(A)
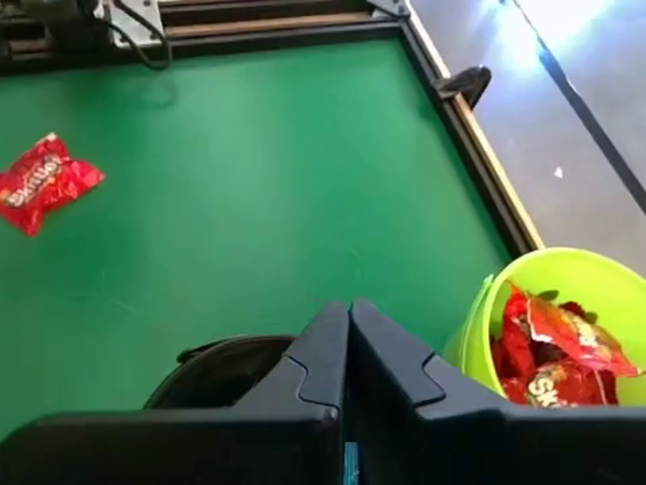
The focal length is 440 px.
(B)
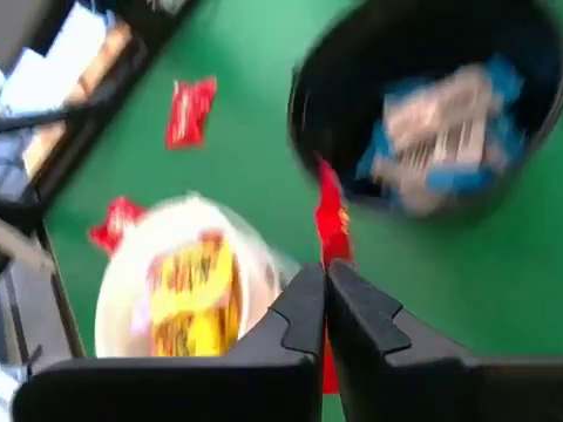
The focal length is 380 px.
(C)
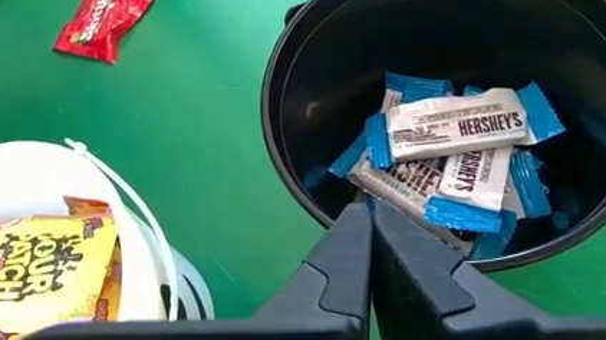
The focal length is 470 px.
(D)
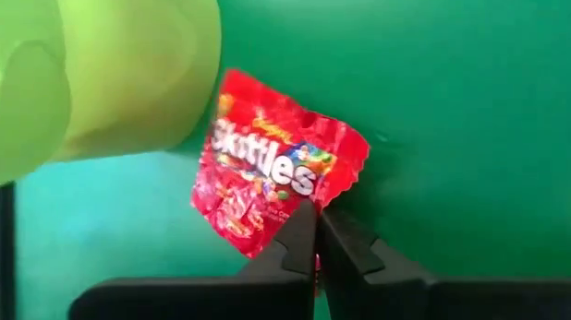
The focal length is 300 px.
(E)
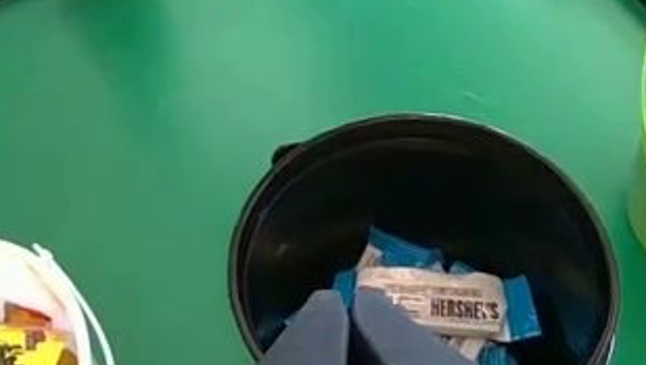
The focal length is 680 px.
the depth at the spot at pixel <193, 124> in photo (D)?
approximately 15.9 centimeters
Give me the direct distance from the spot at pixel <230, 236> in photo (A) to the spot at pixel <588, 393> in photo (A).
approximately 29.8 centimeters
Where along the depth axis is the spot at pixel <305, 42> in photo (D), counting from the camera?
approximately 12.2 centimeters
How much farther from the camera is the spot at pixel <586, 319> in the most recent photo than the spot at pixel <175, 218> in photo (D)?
9.5 centimeters
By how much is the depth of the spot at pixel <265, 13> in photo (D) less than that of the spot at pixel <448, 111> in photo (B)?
10.8 centimeters
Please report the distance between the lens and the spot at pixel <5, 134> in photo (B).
approximately 53.0 centimeters
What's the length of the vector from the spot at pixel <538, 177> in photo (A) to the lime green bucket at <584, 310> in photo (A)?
approximately 148.8 centimeters
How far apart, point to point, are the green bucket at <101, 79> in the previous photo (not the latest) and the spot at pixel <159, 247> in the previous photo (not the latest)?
approximately 12.1 centimeters
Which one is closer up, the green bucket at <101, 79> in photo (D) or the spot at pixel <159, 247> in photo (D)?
the green bucket at <101, 79> in photo (D)
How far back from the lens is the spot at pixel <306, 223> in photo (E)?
approximately 32.5 centimeters
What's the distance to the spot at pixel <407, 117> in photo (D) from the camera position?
approximately 9.6 centimeters
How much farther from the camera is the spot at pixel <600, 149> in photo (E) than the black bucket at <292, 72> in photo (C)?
22.5 centimeters
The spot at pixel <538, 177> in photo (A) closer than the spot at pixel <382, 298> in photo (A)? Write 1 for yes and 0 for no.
0
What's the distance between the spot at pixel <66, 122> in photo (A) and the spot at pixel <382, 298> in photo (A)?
approximately 35.1 centimeters
